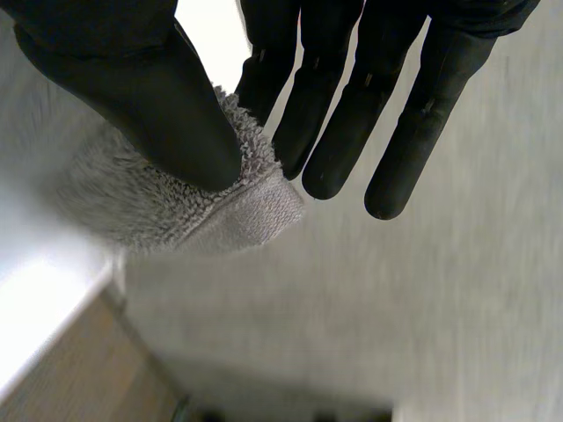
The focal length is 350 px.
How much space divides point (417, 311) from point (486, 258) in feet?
0.677

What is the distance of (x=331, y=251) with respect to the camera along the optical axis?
0.776 meters

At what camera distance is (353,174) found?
66.5 cm

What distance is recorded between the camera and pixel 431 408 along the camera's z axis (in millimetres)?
1002

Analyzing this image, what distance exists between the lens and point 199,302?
0.979 metres

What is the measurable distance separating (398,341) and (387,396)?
0.258 metres

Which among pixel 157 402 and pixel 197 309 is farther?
pixel 157 402

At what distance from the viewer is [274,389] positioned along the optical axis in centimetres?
113.5

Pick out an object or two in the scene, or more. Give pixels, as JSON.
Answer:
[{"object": "grey towel", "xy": [237, 211]}]

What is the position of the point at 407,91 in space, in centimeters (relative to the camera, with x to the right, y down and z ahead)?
(21.2, -19.1, 56.6)

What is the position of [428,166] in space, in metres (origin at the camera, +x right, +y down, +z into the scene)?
(0.271, -0.075, 0.624)

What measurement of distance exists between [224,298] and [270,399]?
0.488 m

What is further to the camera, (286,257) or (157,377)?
(157,377)

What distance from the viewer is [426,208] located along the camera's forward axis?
669mm

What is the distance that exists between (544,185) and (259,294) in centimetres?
65.0

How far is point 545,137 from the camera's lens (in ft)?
1.823

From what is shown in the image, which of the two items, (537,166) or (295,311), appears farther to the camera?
(295,311)

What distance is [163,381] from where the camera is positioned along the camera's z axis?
1239mm
